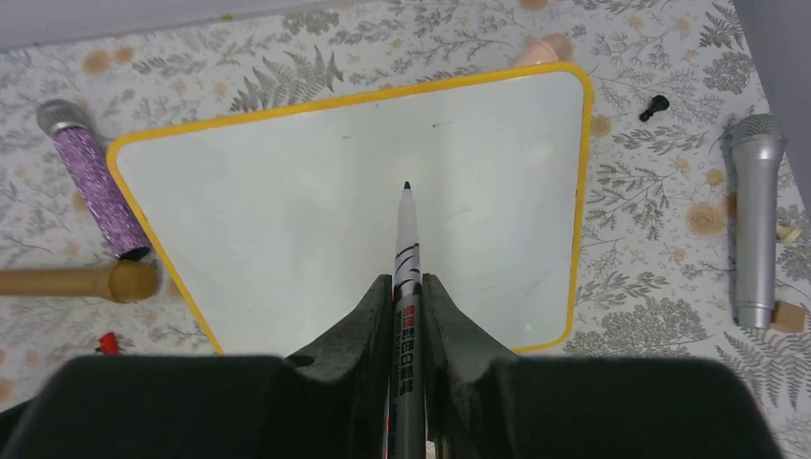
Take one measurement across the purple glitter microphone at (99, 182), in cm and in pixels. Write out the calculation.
True span ~ 23.1 cm
Edges: (51, 100), (143, 256)
Span in the image = sqrt((143 - 51)**2 + (256 - 100)**2) = 181 px
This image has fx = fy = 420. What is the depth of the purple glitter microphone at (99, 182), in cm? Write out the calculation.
Distance from the camera = focal length * true span / span in the image = 420 * 23.1 / 181 = 53.6 cm
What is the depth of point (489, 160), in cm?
30.8
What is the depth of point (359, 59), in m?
0.548
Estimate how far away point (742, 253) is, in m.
0.437
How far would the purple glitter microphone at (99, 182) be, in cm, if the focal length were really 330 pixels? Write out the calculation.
Distance from the camera = focal length * true span / span in the image = 330 * 23.1 / 181 = 42.1 cm
